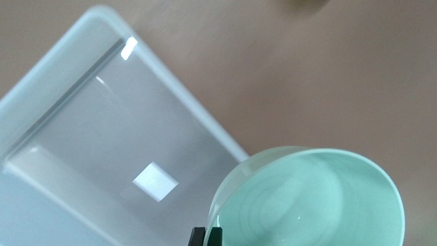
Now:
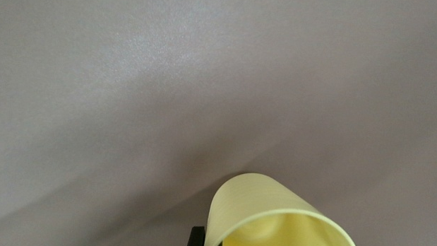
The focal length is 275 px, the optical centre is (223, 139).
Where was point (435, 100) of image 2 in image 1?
out of view
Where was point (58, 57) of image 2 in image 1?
out of view
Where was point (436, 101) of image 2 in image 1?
out of view
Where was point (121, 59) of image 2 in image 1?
out of view
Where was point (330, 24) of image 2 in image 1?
out of view
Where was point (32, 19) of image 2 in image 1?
out of view
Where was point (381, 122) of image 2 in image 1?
out of view
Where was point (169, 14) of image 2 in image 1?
out of view
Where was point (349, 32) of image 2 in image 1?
out of view
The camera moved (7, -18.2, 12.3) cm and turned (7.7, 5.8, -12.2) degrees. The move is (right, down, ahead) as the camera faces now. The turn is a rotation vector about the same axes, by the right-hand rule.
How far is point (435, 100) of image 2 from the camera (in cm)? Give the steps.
In image 1: out of view, so can't triangulate
Depth by eye ≈ 21.2 cm
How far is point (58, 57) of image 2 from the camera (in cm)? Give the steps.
In image 1: out of view, so can't triangulate
Depth by eye ≈ 16.4 cm
